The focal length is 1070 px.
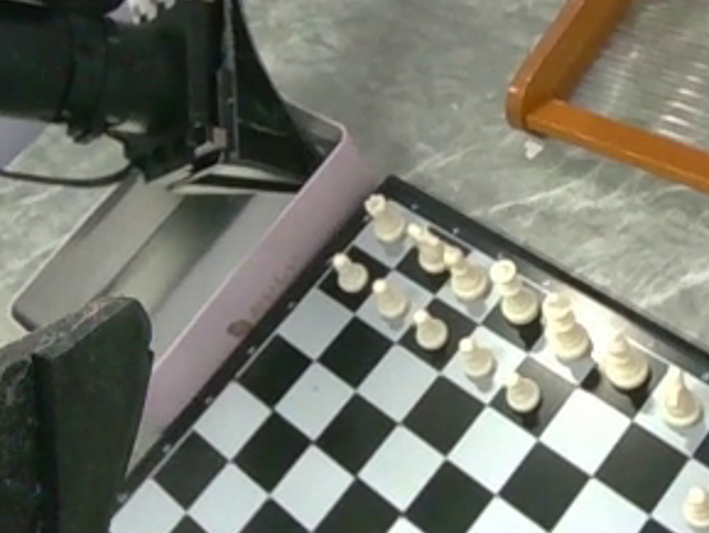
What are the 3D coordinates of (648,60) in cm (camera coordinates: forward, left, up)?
(59.9, -17.2, 12.0)

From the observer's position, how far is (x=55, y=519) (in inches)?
4.90

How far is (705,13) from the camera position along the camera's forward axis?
0.60 m

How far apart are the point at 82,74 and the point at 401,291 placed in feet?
0.62

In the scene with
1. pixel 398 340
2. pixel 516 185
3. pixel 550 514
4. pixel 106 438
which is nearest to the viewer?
pixel 106 438

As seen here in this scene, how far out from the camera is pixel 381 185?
610 millimetres

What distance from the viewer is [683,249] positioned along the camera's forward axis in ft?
1.74

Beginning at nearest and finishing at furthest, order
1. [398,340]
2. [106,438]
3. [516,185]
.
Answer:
[106,438] < [398,340] < [516,185]

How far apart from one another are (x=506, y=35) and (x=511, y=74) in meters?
0.03

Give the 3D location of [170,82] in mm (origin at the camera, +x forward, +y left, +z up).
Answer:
(544, 90, 93)

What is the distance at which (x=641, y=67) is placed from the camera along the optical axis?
0.60 meters

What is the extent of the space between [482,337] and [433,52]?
0.22 m

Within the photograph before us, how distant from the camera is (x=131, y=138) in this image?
563mm

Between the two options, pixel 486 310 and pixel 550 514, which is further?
pixel 486 310

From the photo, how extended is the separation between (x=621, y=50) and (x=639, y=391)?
8.91 inches

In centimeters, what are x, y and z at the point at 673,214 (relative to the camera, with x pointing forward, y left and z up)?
(54.3, -16.8, 2.7)

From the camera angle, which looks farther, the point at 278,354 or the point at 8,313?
the point at 8,313

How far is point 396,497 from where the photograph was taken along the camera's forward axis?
1.663 ft

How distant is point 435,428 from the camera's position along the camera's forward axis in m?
0.52

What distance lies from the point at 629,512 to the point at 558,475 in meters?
0.04

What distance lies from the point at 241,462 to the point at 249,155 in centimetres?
15.7

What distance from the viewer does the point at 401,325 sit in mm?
554
